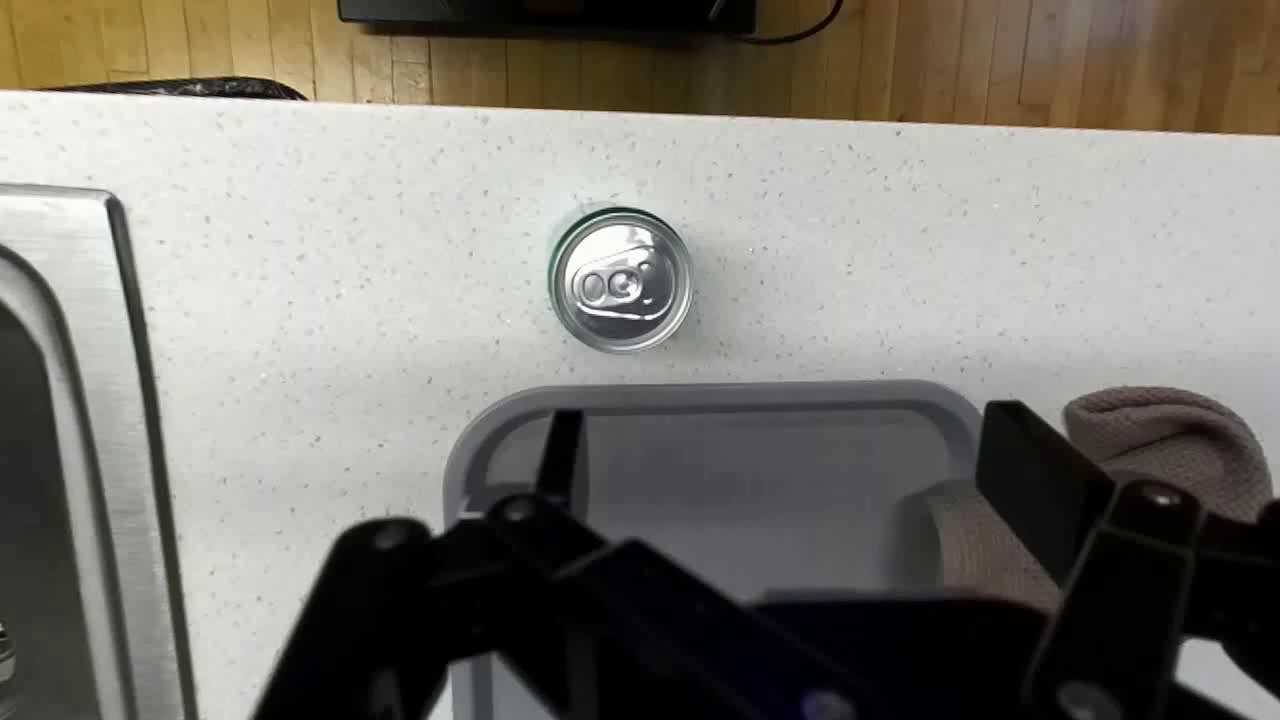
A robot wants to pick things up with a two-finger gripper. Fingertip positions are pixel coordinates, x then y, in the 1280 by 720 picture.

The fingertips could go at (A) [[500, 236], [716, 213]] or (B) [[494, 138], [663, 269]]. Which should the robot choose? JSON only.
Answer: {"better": "A", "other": "finger_hits_object"}

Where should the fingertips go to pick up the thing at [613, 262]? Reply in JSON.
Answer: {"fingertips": [[544, 332], [688, 214]]}

